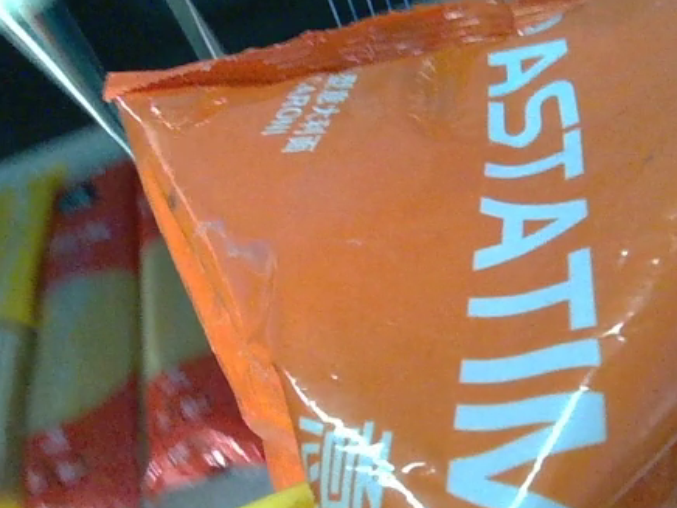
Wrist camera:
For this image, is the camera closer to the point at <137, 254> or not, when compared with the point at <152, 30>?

Yes.

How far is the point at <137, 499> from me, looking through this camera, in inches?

Approximately 15.3 inches.

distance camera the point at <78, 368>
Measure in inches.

The depth is 16.8 inches.

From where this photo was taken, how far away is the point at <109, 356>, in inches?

Roughly 16.9 inches.

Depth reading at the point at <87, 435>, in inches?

Estimated at 15.7 inches.

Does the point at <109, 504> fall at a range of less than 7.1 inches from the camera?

No.

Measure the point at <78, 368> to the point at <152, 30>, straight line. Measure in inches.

approx 13.8 inches

